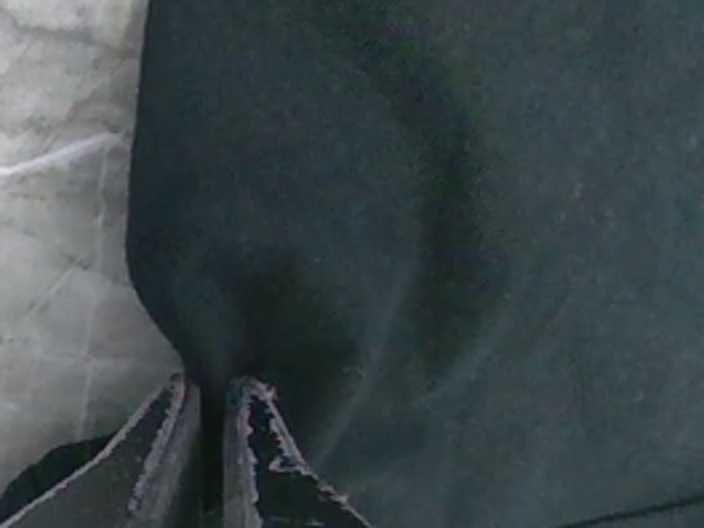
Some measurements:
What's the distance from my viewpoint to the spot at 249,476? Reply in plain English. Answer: I'd say 103 mm.
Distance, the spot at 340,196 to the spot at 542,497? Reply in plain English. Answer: It's about 77 mm.
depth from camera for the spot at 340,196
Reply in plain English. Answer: The depth is 152 mm.
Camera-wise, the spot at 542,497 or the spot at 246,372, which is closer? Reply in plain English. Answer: The spot at 246,372 sits closer.
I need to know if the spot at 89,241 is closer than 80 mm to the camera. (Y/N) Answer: N
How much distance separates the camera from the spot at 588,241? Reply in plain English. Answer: Close to 176 mm.
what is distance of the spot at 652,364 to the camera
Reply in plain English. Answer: The camera is 193 mm from the spot at 652,364.
